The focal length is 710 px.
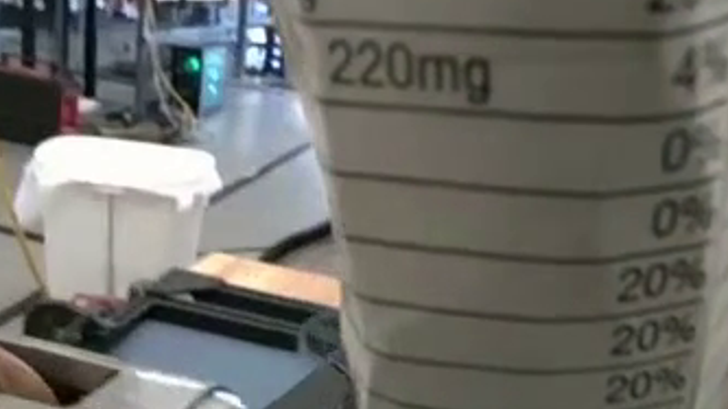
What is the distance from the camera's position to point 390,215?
49 mm

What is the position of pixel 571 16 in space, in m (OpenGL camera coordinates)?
(0.012, 0.011, -0.040)

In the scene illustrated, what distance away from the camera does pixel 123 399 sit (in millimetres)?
304

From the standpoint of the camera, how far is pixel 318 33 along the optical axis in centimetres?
4.5

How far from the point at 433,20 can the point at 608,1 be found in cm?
1.0

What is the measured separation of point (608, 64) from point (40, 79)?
4018 mm

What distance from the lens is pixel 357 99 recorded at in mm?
46

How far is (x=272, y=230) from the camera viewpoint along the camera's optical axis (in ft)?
10.60

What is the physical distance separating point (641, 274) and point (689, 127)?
0.43 inches

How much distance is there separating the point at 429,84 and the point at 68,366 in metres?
0.32

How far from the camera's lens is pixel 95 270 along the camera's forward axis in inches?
79.46

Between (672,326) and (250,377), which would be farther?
(250,377)

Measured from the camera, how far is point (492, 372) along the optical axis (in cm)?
5.2

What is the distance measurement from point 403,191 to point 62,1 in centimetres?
435.2

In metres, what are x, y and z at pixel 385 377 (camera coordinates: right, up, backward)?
(0.002, -0.013, -0.056)

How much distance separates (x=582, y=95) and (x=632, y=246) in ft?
0.04

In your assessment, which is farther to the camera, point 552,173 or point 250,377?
point 250,377

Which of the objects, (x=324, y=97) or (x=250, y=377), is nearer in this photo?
(x=324, y=97)

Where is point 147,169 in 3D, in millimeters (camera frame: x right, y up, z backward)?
(-588, 98, -2045)

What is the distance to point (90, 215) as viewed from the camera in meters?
1.97

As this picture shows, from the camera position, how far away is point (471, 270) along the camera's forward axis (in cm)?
4.9
